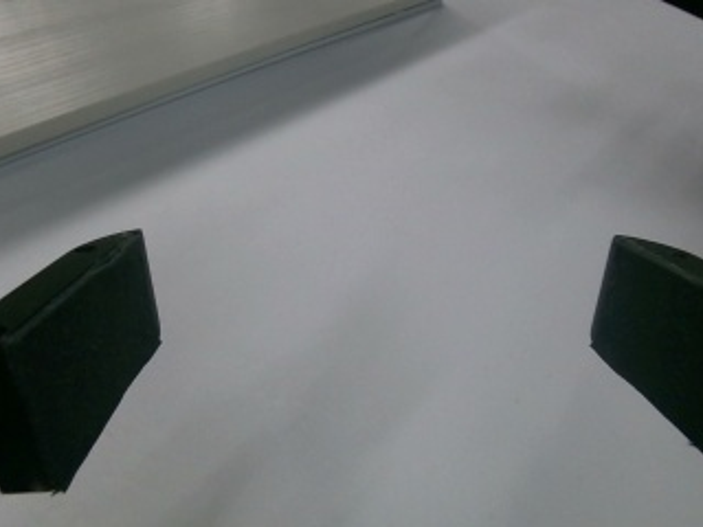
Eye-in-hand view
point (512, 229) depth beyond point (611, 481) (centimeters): 7
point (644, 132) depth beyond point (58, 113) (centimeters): 11
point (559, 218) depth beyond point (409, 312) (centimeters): 5
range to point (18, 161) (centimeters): 20
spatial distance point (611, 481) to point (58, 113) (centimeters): 27
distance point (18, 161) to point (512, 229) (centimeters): 23
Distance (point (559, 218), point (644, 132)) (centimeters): 13
